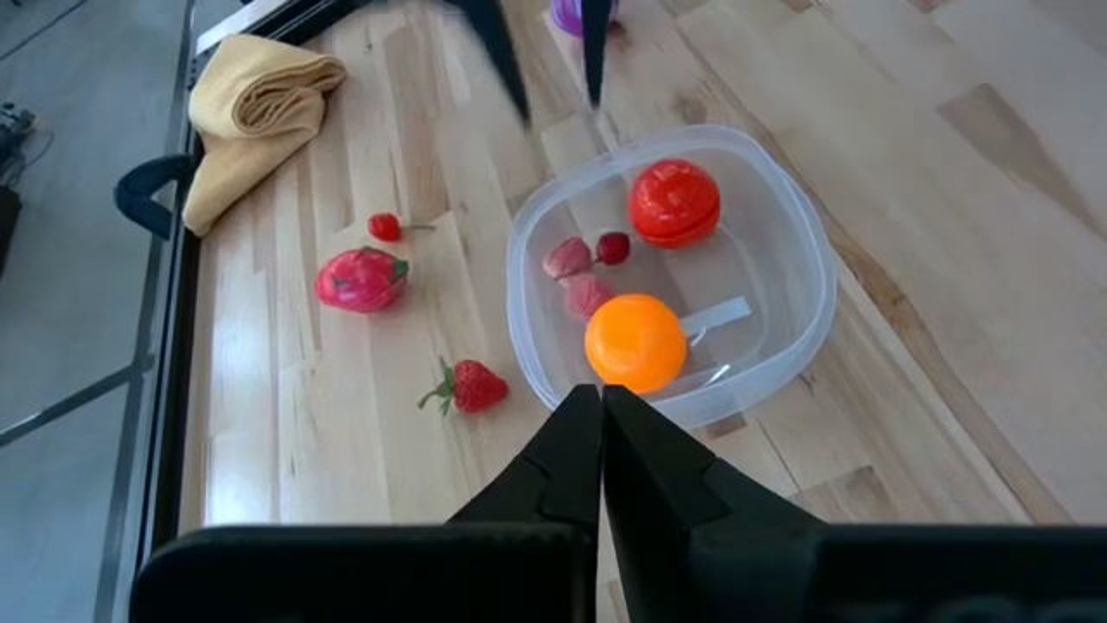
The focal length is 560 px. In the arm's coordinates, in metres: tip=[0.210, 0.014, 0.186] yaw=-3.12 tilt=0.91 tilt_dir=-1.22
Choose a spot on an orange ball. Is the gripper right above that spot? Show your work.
Orange ball: pixel (635, 345)
Spot straight below the gripper: (736, 534)
Offset right in the picture ≈ -0.032 m
Offset up in the picture ≈ 0.087 m
Picture right, in the arm's axes = (cos(yaw), sin(yaw)) = (cos(-3.12), sin(-3.12)) = (-1.000, -0.022)
Picture up, in the arm's axes = (-sin(yaw), cos(yaw)) = (0.022, -1.000)
Move = offset right × picture right + offset up × picture up = -0.032 × (-1.000, -0.022) + 0.087 × (0.022, -1.000) = (0.034, -0.086) m
New position = tip + move = (0.210, 0.014) + (0.034, -0.086) = (0.244, -0.072) m
Length of the move = √(0.034² + (-0.086)²) = 0.092 m
Lined up (within 0.02 m)? 0.092 ≥ 0.02, so no
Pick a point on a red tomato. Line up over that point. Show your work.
Red tomato: pixel (675, 191)
Spot straight below the gripper: (736, 534)
Offset right in the picture ≈ -0.002 m
Offset up in the picture ≈ 0.172 m
Picture right, in the arm's axes = (cos(yaw), sin(yaw)) = (cos(-3.12), sin(-3.12)) = (-1.000, -0.022)
Picture up, in the arm's axes = (-sin(yaw), cos(yaw)) = (0.022, -1.000)
Move = offset right × picture right + offset up × picture up = -0.002 × (-1.000, -0.022) + 0.172 × (0.022, -1.000) = (0.006, -0.172) m
New position = tip + move = (0.210, 0.014) + (0.006, -0.172) = (0.216, -0.158) m
Length of the move = √(0.006² + (-0.172)²) = 0.172 m
Lined up before moving (within 0.02 m)? 0.172 ≥ 0.02, so no
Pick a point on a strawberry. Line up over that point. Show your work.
Strawberry: pixel (474, 388)
Spot straight below the gripper: (736, 534)
Offset right in the picture ≈ -0.140 m
Offset up in the picture ≈ 0.088 m
Picture right, in the arm's axes = (cos(yaw), sin(yaw)) = (cos(-3.12), sin(-3.12)) = (-1.000, -0.022)
Picture up, in the arm's axes = (-sin(yaw), cos(yaw)) = (0.022, -1.000)
Move = offset right × picture right + offset up × picture up = -0.140 × (-1.000, -0.022) + 0.088 × (0.022, -1.000) = (0.142, -0.085) m
New position = tip + move = (0.210, 0.014) + (0.142, -0.085) = (0.352, -0.071) m
Length of the move = √(0.142² + (-0.085)²) = 0.165 m
Lined up before moving (within 0.02 m)? 0.165 ≥ 0.02, so no
